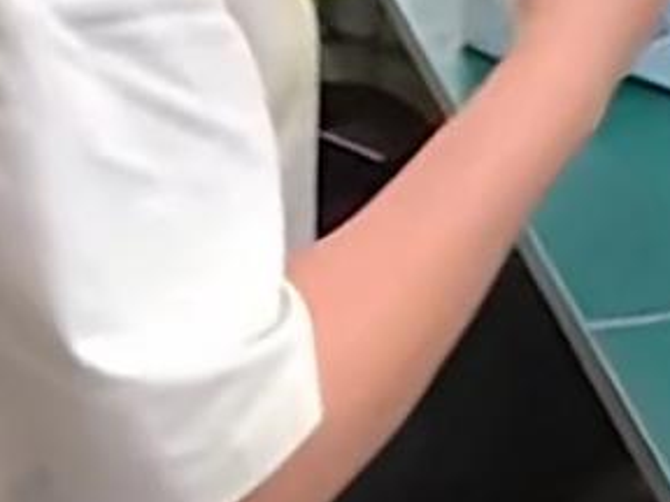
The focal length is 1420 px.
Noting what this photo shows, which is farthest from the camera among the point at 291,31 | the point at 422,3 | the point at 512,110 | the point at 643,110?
the point at 422,3

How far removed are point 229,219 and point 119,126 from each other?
1.92 inches

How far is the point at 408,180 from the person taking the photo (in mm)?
543

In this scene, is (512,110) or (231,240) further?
(512,110)

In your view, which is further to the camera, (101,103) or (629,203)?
(629,203)

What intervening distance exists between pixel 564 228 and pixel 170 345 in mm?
506

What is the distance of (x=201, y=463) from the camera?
0.45 metres

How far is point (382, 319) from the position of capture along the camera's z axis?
52.8 cm

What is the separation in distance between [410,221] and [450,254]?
19 millimetres

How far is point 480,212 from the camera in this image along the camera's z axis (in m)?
0.53

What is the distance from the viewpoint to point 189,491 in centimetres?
45.7

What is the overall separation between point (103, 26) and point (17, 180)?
0.06m

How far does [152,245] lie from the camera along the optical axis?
44.0cm

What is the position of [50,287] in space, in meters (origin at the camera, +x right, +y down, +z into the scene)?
(-0.086, 0.011, 0.430)

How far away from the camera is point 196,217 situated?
449 mm

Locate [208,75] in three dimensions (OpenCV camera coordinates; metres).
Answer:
(-0.041, -0.056, 0.453)

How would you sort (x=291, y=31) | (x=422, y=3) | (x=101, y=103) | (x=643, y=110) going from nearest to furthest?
1. (x=101, y=103)
2. (x=291, y=31)
3. (x=643, y=110)
4. (x=422, y=3)

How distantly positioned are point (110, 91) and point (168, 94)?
0.02 m

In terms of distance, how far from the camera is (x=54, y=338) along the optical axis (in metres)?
0.43

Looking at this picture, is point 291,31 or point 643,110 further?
point 643,110

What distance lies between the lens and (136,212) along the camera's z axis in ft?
1.43

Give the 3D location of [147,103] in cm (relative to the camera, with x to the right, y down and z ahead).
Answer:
(-5.8, -4.6, 44.0)

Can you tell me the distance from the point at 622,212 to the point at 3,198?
22.23 inches
